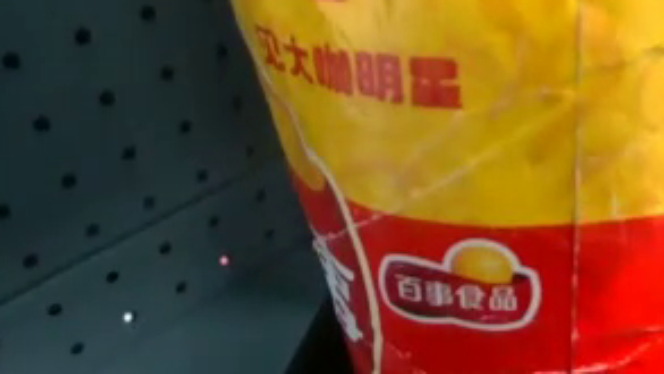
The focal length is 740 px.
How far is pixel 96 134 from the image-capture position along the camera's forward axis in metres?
0.302

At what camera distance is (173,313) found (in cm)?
35.7

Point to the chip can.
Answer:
[572, 261]

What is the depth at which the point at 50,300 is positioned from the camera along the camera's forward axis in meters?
0.316

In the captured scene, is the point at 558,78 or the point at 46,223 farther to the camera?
the point at 46,223

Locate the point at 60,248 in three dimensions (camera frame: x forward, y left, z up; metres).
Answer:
(0.310, 0.102, -0.025)

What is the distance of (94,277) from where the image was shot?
1.064ft

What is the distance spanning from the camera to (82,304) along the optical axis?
0.325 metres

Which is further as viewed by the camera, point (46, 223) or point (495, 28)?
point (46, 223)

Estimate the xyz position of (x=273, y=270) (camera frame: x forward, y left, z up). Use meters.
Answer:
(0.379, 0.027, -0.042)

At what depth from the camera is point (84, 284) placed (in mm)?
322

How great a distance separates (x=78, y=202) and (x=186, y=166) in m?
0.046

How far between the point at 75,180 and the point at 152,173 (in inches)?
1.21

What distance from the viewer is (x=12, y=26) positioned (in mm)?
269

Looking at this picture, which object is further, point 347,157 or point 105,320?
point 105,320

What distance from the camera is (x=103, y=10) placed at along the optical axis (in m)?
0.284

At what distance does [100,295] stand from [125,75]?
9.4 centimetres
